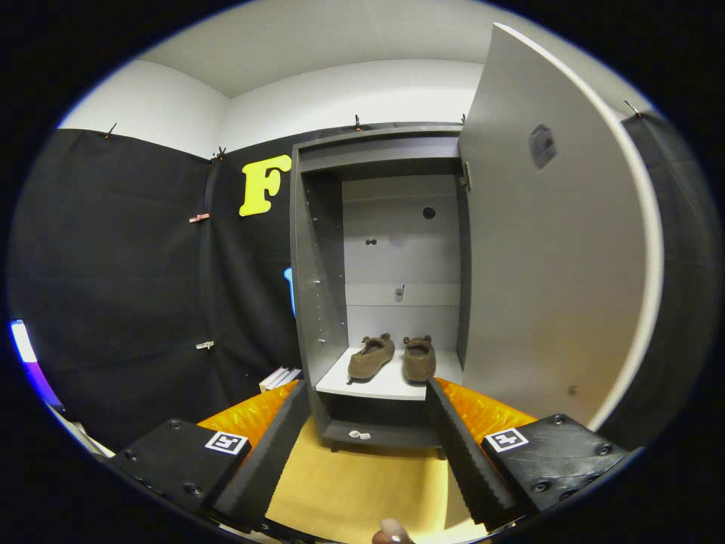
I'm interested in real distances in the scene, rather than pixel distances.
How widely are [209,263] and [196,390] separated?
69.3cm

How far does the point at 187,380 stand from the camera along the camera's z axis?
0.801 meters

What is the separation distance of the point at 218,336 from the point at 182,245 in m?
0.512

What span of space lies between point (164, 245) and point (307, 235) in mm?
772

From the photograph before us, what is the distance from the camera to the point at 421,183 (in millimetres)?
688

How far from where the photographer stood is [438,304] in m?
0.706

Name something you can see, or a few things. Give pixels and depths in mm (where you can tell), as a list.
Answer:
- grey shoe cabinet (321,249): 604 mm
- tan floor (355,483)
- pale shelf (377,384): 500 mm

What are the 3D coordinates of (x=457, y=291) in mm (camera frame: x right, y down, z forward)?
(278, 63, 687)

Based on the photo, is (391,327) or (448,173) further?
(391,327)

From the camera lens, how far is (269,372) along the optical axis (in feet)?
3.301

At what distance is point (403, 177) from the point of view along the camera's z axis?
703mm

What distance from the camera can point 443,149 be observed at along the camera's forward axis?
17.36 inches

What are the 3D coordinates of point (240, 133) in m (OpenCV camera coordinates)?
(-0.677, -0.886, 1.040)

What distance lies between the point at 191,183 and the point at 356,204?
2.939 ft

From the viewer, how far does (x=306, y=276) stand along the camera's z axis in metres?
0.529

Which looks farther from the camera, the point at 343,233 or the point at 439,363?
the point at 343,233

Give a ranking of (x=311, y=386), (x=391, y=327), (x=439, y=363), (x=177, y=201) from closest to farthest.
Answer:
(x=311, y=386) < (x=439, y=363) < (x=391, y=327) < (x=177, y=201)

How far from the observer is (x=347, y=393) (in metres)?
0.473
